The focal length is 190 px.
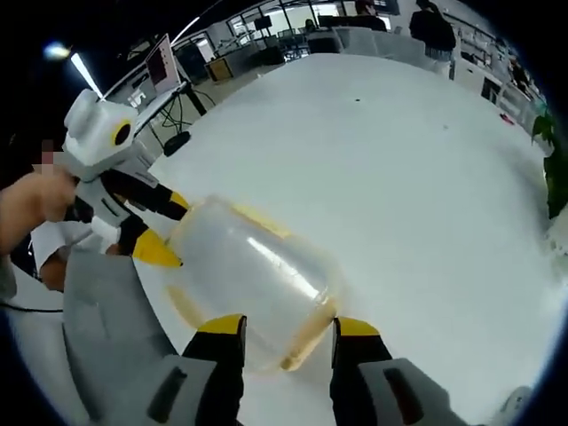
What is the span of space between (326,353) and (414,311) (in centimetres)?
10.3

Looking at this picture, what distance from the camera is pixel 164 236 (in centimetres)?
30.1

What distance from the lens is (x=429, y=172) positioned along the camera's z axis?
0.211 metres

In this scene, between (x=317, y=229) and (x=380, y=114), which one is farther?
(x=380, y=114)

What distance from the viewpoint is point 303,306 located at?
18.3 cm

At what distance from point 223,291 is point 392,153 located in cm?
31.5

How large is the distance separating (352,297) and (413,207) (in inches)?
5.40

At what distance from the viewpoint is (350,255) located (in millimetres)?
197

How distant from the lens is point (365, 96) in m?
0.341

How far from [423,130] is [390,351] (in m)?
0.369

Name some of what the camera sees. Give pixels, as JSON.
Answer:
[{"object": "plant", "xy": [557, 191]}]

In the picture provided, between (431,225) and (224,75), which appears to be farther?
(224,75)

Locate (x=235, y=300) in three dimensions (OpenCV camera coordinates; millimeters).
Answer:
(-59, 89, 206)

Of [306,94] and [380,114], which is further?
[306,94]

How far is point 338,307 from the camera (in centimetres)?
17.5

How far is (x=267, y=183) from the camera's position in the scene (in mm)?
281

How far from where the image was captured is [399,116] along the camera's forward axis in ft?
0.920

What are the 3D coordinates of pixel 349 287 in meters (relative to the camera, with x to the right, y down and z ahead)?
(0.068, 0.065, 0.181)
